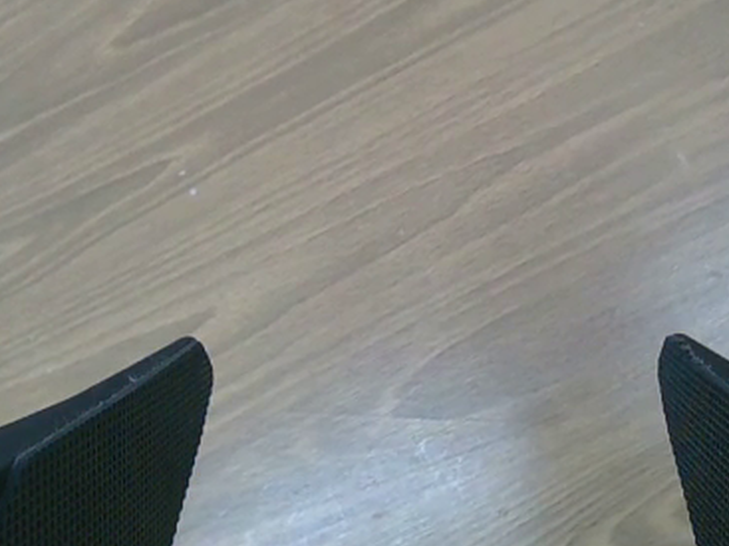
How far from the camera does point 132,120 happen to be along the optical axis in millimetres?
359

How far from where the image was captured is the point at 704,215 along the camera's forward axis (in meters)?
0.249

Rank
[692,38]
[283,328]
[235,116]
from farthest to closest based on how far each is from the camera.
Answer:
[235,116] → [283,328] → [692,38]

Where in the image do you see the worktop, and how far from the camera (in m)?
(416,52), 0.309 m

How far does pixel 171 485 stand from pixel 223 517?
16.9 centimetres

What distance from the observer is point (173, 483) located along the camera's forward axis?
0.137 meters

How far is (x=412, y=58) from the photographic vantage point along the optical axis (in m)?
0.308

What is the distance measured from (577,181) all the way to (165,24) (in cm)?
20.7

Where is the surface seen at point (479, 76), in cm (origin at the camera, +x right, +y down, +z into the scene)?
(4.4, -7.5, 29.4)

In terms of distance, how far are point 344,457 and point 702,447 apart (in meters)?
0.177

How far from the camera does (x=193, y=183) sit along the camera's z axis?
337mm

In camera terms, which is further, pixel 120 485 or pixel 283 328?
pixel 283 328

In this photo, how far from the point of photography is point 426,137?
0.298m

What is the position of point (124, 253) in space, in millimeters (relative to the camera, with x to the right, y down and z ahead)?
(-100, -9, 343)

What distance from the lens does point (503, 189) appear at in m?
0.280

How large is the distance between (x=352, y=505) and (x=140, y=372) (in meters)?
0.163

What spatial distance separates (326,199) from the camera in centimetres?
30.9

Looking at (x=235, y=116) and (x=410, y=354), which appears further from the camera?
(x=235, y=116)
